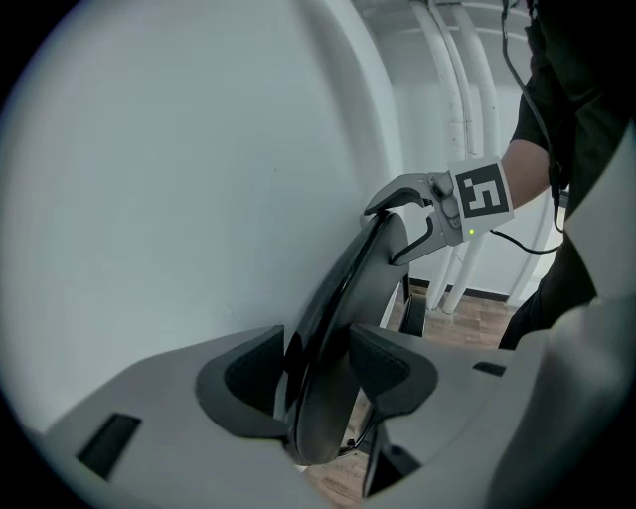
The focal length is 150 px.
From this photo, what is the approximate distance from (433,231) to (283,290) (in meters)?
0.21

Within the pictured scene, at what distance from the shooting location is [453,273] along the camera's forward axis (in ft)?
2.70

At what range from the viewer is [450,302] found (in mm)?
898

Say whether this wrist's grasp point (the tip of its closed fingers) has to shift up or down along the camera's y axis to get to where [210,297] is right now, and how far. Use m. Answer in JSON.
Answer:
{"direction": "up", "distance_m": 0.024}

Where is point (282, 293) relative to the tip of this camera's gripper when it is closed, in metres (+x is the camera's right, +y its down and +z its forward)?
(-0.044, -0.015, 0.032)

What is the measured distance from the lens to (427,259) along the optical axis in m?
0.97

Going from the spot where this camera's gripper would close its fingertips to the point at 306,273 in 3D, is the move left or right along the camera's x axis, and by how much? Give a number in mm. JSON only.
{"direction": "left", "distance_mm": 23}

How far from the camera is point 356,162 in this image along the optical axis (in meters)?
0.24

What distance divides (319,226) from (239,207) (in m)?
0.10

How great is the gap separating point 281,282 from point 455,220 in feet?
0.74

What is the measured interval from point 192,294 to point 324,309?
0.09 meters

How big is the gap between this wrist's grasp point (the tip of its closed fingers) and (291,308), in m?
0.06

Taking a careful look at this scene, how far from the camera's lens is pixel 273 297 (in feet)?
0.44

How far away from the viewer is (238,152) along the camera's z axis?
85 millimetres

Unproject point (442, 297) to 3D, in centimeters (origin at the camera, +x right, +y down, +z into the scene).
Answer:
(97.8, 34.6, 97.5)

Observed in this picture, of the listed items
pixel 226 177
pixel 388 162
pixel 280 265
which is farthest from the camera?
pixel 388 162

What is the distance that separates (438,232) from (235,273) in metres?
0.25

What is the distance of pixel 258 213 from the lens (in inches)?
4.30

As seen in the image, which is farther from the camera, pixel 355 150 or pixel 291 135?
pixel 355 150

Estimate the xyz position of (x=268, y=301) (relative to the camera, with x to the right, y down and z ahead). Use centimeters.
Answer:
(-4.6, 4.3, 12.9)

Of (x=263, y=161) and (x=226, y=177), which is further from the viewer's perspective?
(x=263, y=161)

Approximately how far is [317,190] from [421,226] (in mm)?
1064

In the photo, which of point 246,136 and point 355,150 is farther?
point 355,150

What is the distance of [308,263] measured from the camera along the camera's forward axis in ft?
0.55

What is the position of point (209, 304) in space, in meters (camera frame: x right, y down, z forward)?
(-0.075, 0.034, 0.085)

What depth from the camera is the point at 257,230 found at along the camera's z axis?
0.11m

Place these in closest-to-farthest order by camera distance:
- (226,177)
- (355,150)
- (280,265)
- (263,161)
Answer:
1. (226,177)
2. (263,161)
3. (280,265)
4. (355,150)
